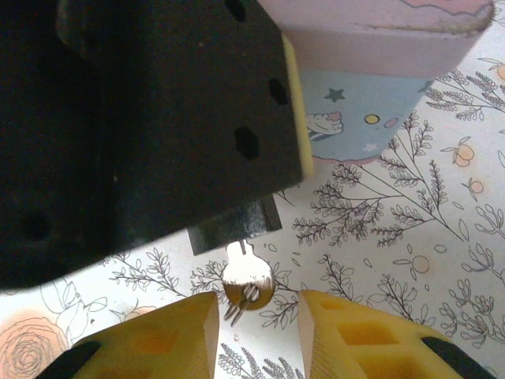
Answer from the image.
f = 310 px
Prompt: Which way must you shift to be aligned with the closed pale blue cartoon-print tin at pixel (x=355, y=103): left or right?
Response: right

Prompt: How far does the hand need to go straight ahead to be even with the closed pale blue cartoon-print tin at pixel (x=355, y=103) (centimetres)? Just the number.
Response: 3.7

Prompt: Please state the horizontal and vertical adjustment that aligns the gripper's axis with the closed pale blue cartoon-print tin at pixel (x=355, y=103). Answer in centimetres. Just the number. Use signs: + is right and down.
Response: 3.3, -5.4

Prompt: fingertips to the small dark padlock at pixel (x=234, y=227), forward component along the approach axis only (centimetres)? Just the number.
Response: 0.6

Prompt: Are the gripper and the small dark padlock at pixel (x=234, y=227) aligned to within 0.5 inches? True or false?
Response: False

